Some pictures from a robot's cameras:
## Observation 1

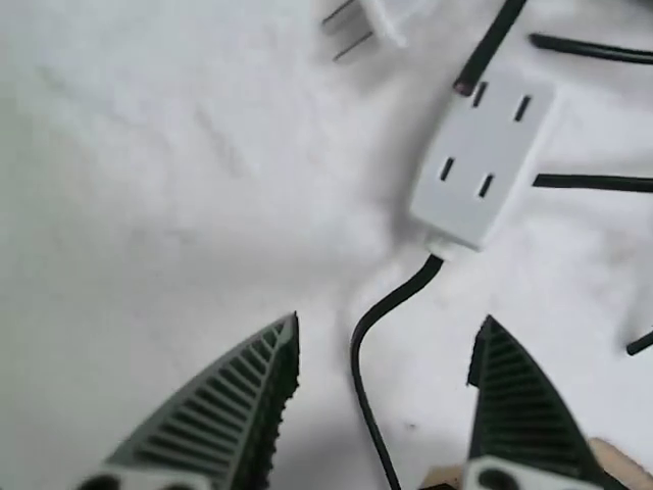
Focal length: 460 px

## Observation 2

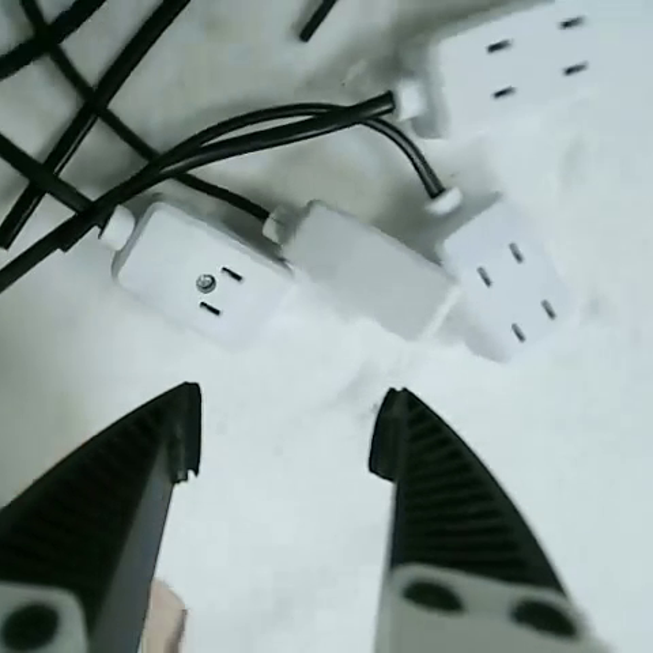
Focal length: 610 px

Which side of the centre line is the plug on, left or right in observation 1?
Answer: Right
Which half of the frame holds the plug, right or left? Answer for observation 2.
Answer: Left
